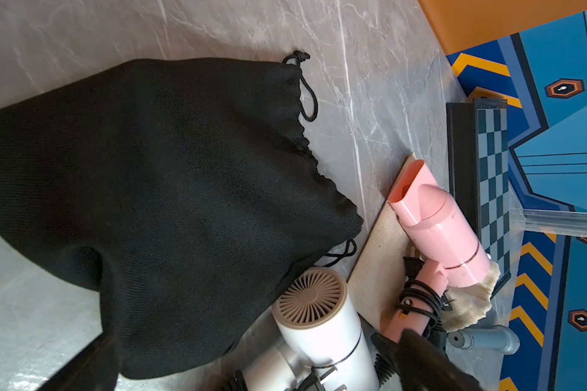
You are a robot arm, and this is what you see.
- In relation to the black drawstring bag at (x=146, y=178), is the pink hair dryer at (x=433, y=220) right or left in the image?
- Right.
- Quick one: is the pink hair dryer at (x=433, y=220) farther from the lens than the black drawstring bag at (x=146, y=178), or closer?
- Farther.
